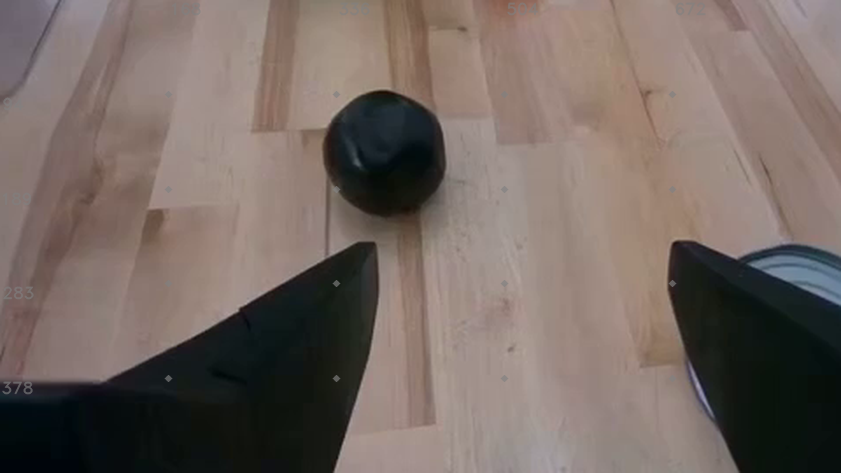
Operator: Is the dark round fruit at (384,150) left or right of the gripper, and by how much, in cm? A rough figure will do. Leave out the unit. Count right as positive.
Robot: -5
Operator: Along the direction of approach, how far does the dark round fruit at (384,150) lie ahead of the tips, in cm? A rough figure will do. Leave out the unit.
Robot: 14
